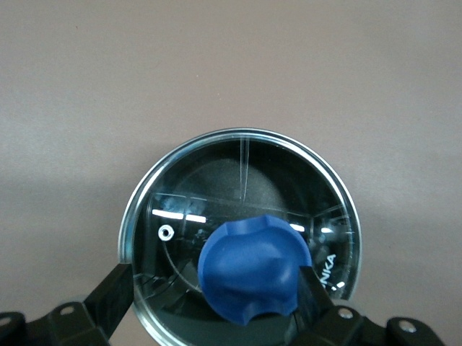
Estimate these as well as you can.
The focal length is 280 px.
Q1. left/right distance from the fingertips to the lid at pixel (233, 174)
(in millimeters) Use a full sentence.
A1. Lining my fingers up with the lid at pixel (233, 174) takes a sideways move of 10 mm right.

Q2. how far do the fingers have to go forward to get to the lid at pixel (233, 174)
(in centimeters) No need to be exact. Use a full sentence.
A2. Measured along the approach axis, the fingertips are short of the lid at pixel (233, 174) by 11 cm.

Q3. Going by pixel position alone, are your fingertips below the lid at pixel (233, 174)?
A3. Yes.

